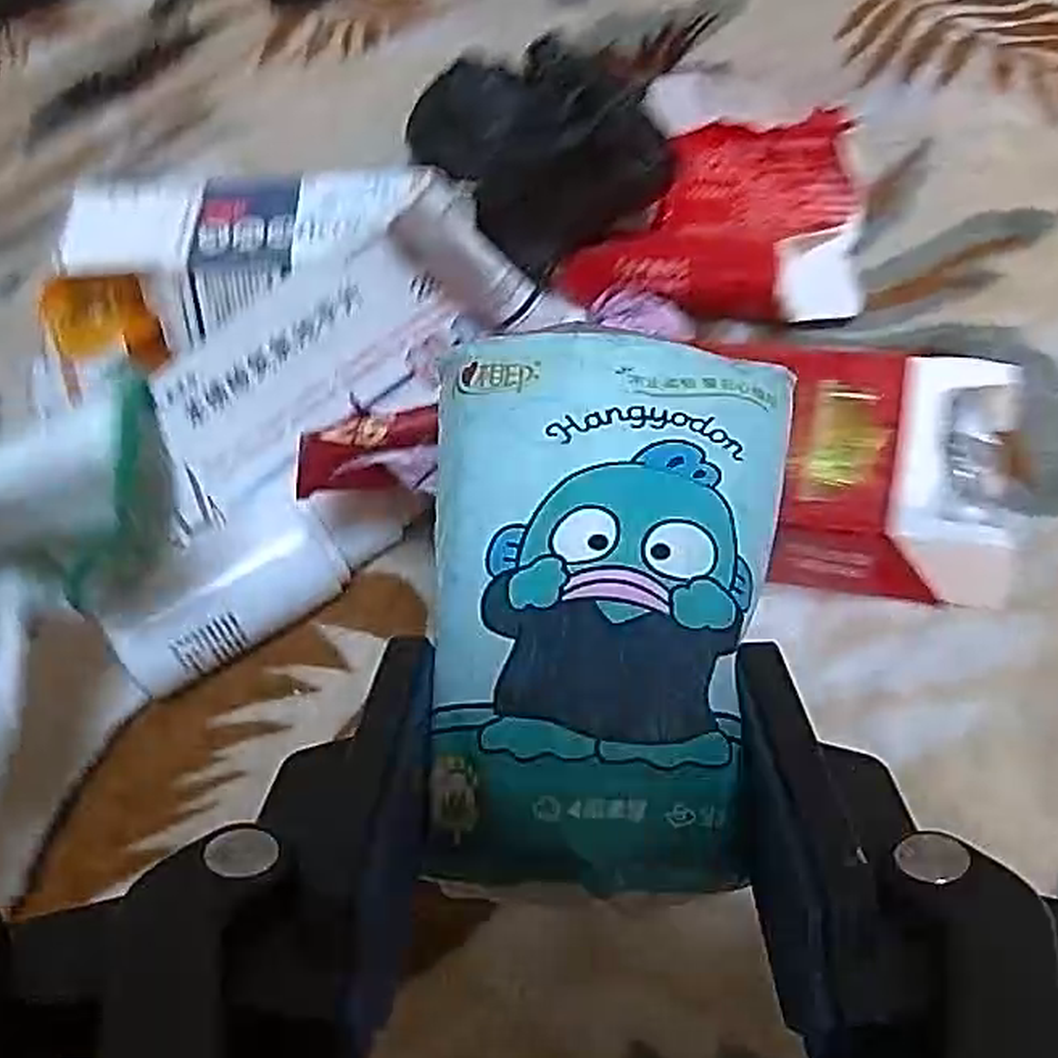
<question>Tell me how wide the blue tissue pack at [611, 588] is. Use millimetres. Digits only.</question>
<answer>37</answer>
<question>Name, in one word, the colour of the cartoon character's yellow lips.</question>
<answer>Pink</answer>
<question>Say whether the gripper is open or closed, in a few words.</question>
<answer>Partly open, around a packet</answer>
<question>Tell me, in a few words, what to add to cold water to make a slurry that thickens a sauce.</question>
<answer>Cornstarch</answer>
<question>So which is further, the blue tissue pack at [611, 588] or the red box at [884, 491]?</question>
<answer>red box</answer>
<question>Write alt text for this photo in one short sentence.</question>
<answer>A black gripper holds a cartoon-printed packet above a pile of boxes and other items on a patterned fabric.</answer>
